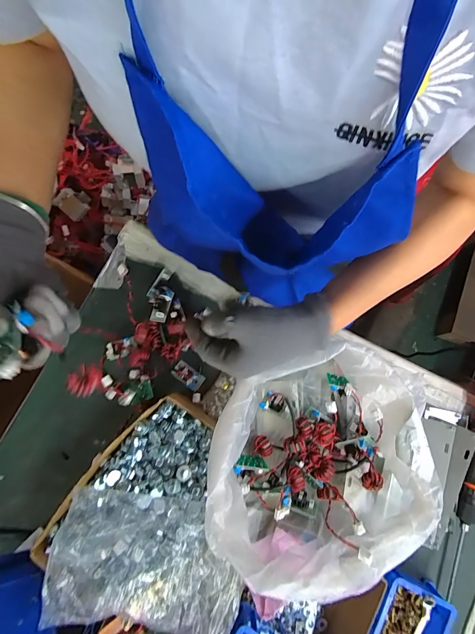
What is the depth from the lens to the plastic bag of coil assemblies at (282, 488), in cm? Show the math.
Opposite edges: (333, 341), (333, 603)
Real span parallel to the image plane ≈ 32.9 cm
Span in the image = 603 - 341 = 262 px
Focal length ≈ 330 px
Distance = focal length * real span / span in the image = 330 * 32.9 / 262 = 41.4 cm
